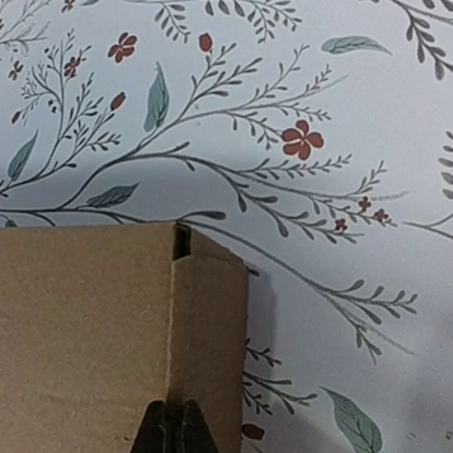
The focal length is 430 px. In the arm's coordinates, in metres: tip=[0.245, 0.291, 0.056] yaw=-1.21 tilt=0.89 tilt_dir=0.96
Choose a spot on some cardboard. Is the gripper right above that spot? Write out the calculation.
Cardboard: at (12, 353)
Where the gripper would land: (173, 418)
Offset right in the picture ≈ -0.052 m
Offset up in the picture ≈ 0.013 m
Picture right, in the arm's axes = (cos(yaw), sin(yaw)) = (cos(-1.21), sin(-1.21)) = (0.353, -0.936)
Picture up, in the arm's axes = (-sin(yaw), cos(yaw)) = (0.936, 0.353)
Move = offset right × picture right + offset up × picture up = -0.052 × (0.353, -0.936) + 0.013 × (0.936, 0.353) = (-0.006, 0.053) m
Goal = tip + move = (0.245, 0.291) + (-0.006, 0.053) = (0.239, 0.344) m
Length of the move = √((-0.006)² + 0.053²) = 0.053 m
Lined up (within 0.02 m)? 0.053 ≥ 0.02, so no
